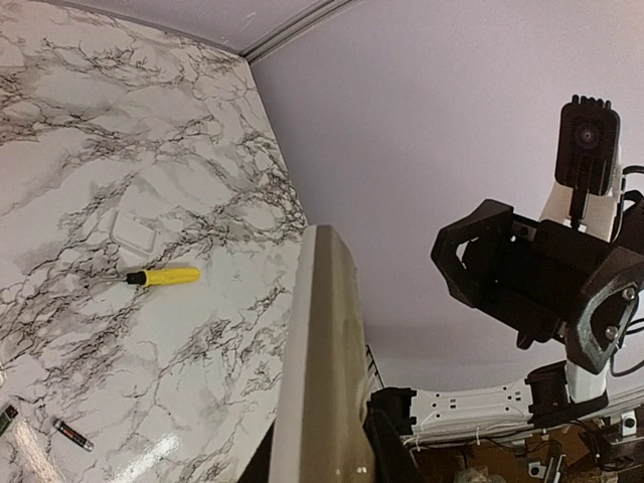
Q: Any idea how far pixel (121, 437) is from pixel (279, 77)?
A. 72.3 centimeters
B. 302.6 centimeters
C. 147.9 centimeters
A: A.
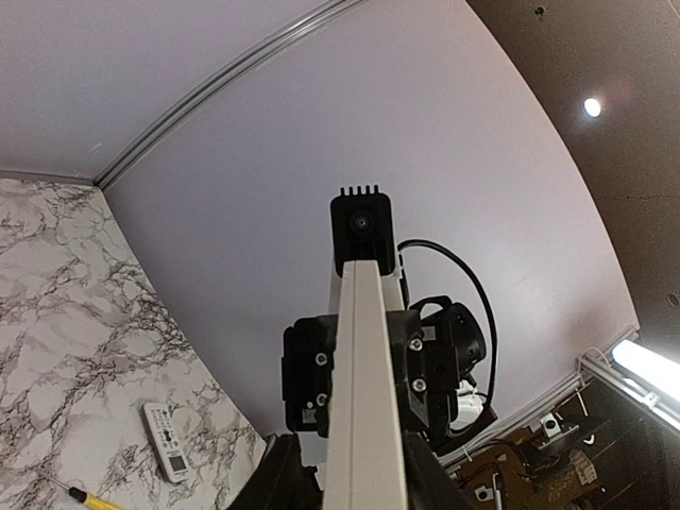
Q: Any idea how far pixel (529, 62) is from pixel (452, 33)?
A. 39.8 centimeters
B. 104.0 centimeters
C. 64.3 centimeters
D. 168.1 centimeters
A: D.
